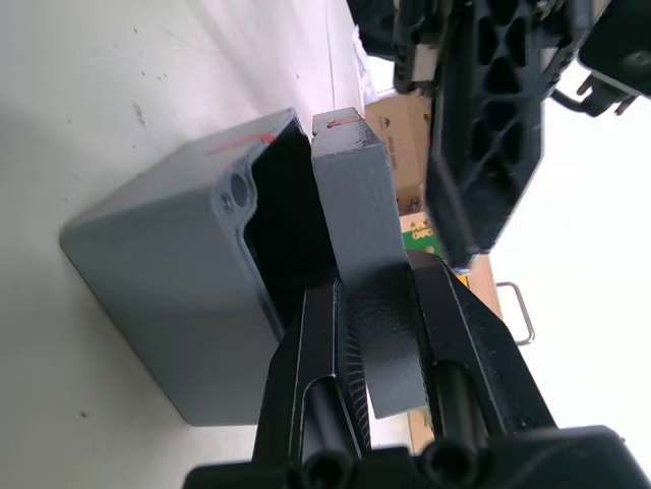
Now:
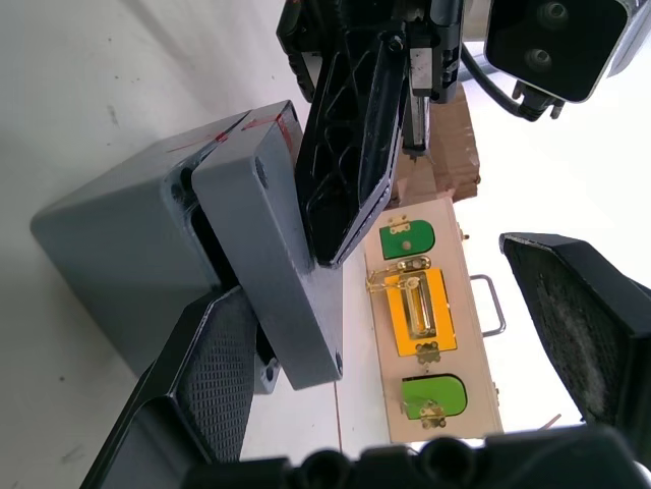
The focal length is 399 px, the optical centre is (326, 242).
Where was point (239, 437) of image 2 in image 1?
on the gripper
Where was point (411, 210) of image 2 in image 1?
hidden
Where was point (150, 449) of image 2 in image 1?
on the gripper
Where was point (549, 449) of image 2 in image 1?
on the gripper
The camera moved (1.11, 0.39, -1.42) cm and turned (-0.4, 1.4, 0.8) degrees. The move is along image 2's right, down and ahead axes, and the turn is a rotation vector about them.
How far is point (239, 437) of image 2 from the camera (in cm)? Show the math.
Match in image 1: it moves with the camera, so can't triangulate
Depth by eye: about 7.6 cm
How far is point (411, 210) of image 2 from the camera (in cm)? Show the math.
Match in image 1: hidden, so can't triangulate
Depth by eye: about 51.8 cm
